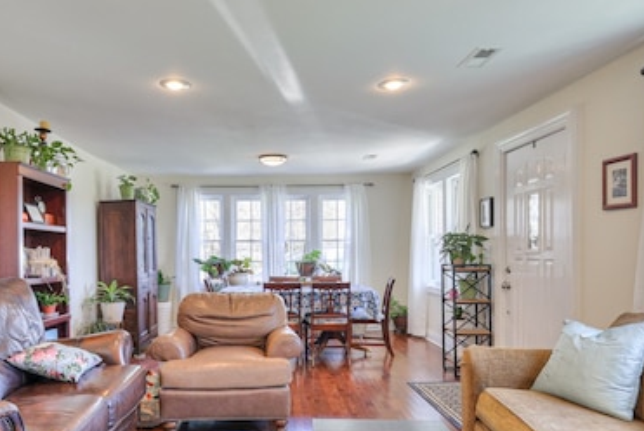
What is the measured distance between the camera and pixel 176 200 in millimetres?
7121

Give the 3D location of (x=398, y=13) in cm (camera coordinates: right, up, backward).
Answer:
(36, 99, -246)

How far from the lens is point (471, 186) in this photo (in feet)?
16.7

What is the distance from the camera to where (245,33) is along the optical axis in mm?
2575

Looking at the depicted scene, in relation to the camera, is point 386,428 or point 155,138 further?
point 155,138

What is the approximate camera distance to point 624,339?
2275 millimetres

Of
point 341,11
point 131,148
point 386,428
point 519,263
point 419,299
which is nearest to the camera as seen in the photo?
point 386,428

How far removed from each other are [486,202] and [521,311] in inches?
47.1

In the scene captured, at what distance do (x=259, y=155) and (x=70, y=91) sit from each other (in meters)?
2.51

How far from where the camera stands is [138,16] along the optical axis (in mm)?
2311

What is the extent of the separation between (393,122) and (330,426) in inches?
122

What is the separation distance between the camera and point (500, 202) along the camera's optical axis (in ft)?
15.1

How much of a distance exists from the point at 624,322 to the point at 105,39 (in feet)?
10.4

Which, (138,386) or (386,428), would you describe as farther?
(138,386)

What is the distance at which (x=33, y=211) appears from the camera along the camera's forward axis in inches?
136

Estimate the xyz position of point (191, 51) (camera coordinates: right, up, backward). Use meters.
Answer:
(-0.77, 0.95, -2.74)

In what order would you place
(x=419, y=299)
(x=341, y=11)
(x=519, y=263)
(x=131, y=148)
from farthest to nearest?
1. (x=419, y=299)
2. (x=131, y=148)
3. (x=519, y=263)
4. (x=341, y=11)

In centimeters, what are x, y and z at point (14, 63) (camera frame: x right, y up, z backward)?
(-191, 93, -277)

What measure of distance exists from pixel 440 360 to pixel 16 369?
4110mm

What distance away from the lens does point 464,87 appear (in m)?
3.62

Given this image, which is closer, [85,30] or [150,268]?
[85,30]

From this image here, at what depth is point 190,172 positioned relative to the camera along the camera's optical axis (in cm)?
682

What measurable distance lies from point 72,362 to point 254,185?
5054mm
